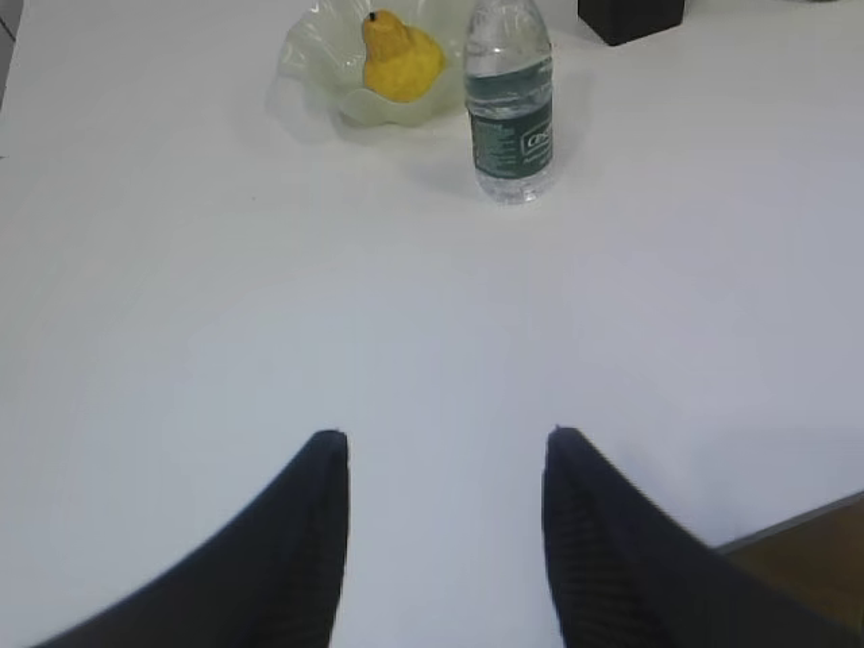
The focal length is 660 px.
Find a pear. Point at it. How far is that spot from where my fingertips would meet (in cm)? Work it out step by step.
Where the fingertips would meet: at (445, 477), depth ≈ 12.0 cm
Pear: at (401, 57), depth ≈ 56.0 cm
Ahead = object depth - fingertip depth = 56.0 - 12.0 = 44.0 cm
Right of the fingertips ≈ -2.8 cm
Down from the fingertips ≈ -23.8 cm
Straight-line distance = sqrt(ahead^2 + right^2 + down^2) = sqrt(44.0^2 + (-2.8)^2 + (-23.8)^2) = 50.1 cm
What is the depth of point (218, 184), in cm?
58.5
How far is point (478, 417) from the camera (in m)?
0.40
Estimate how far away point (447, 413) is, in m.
0.40
